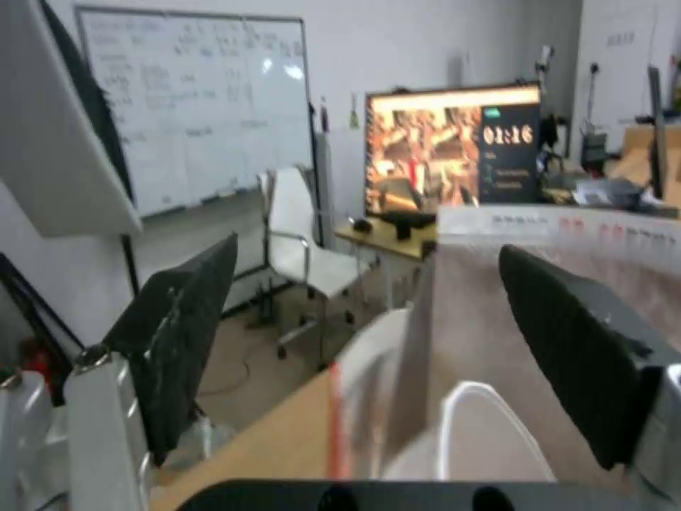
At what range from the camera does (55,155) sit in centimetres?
121.2

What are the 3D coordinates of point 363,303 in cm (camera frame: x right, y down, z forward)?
(20.7, 30.6, 299.9)

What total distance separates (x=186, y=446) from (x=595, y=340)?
6.509ft

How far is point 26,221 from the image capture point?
207.0 centimetres

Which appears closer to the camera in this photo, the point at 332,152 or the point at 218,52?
the point at 218,52

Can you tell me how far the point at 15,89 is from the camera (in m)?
1.10

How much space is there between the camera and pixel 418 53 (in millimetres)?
3961

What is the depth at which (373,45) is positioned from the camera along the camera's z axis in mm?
3546

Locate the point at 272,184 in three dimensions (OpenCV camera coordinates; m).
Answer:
(-0.465, -0.373, 2.391)

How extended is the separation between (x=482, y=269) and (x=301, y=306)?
279.7cm

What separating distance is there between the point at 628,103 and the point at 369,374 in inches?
211.57

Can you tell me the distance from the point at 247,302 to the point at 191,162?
3.538ft

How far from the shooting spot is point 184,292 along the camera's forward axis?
95mm

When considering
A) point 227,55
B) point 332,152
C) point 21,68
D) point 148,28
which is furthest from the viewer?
point 332,152

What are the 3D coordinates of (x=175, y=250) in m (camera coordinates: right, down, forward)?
(-1.286, -0.032, 2.683)

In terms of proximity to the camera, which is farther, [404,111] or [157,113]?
[157,113]

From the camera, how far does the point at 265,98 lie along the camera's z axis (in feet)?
9.42

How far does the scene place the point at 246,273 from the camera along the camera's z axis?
302.7cm

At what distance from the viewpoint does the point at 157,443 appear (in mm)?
83

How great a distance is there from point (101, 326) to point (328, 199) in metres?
2.05

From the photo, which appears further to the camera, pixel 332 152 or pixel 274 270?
pixel 332 152

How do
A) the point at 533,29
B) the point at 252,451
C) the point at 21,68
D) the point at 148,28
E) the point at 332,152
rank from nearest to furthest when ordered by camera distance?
the point at 252,451
the point at 21,68
the point at 148,28
the point at 332,152
the point at 533,29

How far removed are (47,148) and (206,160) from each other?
1.41 m
